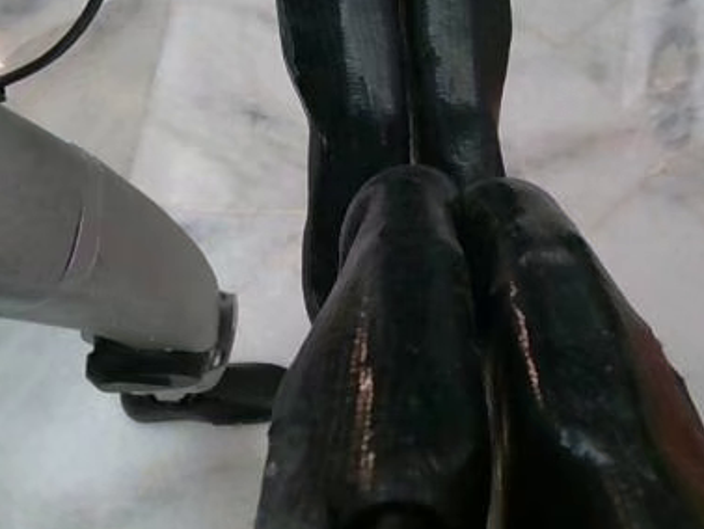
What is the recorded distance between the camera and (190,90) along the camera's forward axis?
1092 millimetres

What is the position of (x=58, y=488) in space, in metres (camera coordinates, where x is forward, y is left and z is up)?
(0.895, 0.331, -0.253)

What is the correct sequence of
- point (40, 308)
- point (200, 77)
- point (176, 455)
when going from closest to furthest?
1. point (40, 308)
2. point (176, 455)
3. point (200, 77)

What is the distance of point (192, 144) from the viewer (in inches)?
41.26

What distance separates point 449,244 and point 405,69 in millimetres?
48

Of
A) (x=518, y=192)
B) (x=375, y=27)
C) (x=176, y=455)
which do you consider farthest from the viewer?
(x=176, y=455)

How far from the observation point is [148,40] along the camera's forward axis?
3.728ft

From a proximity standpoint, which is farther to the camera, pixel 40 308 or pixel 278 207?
pixel 278 207

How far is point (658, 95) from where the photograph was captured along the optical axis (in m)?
1.076

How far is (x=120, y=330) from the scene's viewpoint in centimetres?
42.9

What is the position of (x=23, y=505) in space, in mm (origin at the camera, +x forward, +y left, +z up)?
(889, 366, -269)

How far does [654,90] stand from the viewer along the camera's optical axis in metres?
1.081

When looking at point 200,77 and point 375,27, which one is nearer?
point 375,27

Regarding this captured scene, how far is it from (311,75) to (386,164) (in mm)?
17

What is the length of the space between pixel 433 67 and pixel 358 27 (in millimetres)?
13

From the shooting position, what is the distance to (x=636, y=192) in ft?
3.282

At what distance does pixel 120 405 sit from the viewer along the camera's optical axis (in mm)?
932

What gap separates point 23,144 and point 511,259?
12.37 inches

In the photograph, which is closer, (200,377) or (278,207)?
(200,377)

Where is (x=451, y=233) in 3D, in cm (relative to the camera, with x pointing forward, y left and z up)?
(7.7, -1.0, 0.3)

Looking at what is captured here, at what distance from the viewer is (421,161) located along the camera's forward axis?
0.110 m

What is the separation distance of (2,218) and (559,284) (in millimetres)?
309
